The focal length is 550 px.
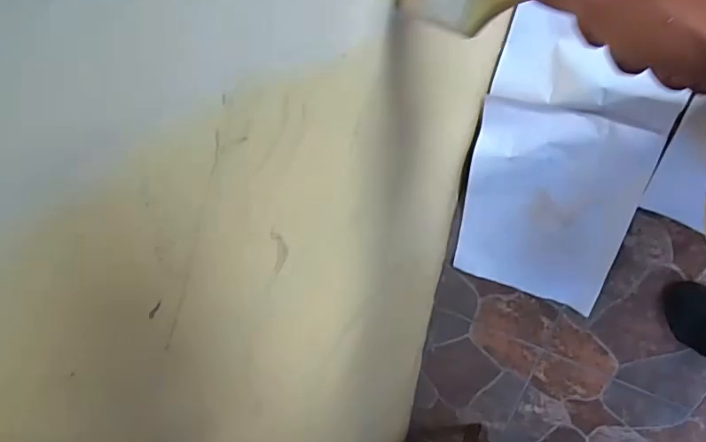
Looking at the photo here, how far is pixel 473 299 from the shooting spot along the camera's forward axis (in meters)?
0.819

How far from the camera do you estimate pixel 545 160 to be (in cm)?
62.3

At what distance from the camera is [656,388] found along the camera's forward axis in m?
0.728

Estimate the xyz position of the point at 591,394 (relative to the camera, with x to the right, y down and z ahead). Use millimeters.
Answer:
(385, 280, 791)

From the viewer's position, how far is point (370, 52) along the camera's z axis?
33.0 cm

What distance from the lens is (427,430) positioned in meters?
1.085

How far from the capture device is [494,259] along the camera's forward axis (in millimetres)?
750

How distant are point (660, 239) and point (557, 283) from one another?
163 mm

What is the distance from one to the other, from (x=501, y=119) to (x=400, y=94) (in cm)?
26.3

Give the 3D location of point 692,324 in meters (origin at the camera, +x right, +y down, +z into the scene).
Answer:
(0.433, 0.123, 0.592)

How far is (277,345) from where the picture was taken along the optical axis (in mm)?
378

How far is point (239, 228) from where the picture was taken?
281 millimetres

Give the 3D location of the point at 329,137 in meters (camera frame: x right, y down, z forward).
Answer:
(-0.016, -0.051, 0.334)

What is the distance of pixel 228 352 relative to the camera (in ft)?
1.041
